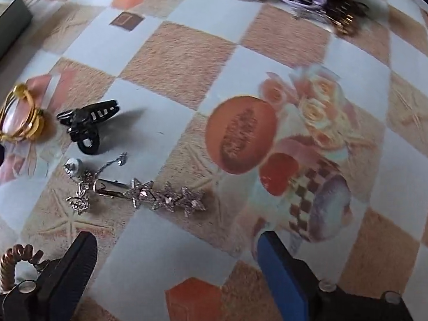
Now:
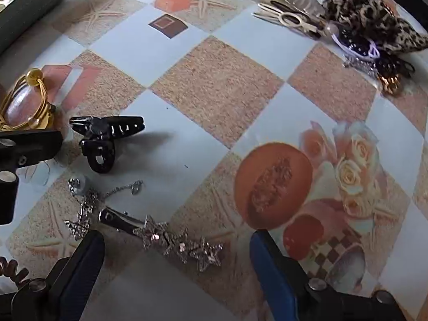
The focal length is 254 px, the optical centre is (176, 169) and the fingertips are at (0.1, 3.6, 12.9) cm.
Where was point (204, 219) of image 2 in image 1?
[184, 173]
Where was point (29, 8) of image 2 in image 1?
[3, 34]
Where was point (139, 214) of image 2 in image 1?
[127, 179]
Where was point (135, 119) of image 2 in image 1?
[110, 103]
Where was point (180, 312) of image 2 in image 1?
[178, 260]
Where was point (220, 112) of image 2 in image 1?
[182, 82]
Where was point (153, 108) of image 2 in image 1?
[125, 91]
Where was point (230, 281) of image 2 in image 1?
[218, 223]
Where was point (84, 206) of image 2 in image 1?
[82, 184]
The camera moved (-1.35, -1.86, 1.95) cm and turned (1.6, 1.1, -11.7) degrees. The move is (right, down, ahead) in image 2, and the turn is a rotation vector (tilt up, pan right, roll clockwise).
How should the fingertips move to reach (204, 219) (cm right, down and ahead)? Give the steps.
Match in image 1: (184, 173)
Lens distortion: small
Without the rotation = (184, 173) rotated by (-1.6, -1.1, 11.7) degrees = (177, 181)
Parallax in y = 181 - 219 = -38 px
Pixels from centre = 181 - 169 = 12 px
Depth = (focal length * move down - pixels from centre * move ahead) / parallax = (254 * (-1.86) - 12 * 1.95) / (-38) = (-472.44 - 23.4) / (-38) = -495.84 / (-38) = 13.0 cm
Right of the camera = (x - centre x) * depth / focal length = (204 - 176) * 13.0 / 254 = 1.4 cm
Down from the camera = (y - centre y) * depth / focal length = (219 - 169) * 13.0 / 254 = 2.6 cm
From the fingertips = (right, down, depth) - fingertips = (1.4, 2.6, 13.0) - (0.1, 3.6, 12.9) = (1.3, -1.0, 0.1) cm
Between the fingers? maybe
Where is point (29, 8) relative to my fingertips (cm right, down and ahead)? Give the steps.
Match in image 1: (3, 34)
Lens distortion: too large to triangulate
Depth by eye ~ 16.7 cm
Right of the camera ~ -13.4 cm
Down from the camera ~ -14.6 cm
From the fingertips = (right, down, depth) - fingertips = (-13.4, -14.6, 16.7) - (0.1, 3.6, 12.9) = (-13.5, -18.2, 3.8) cm
Between the fingers? no
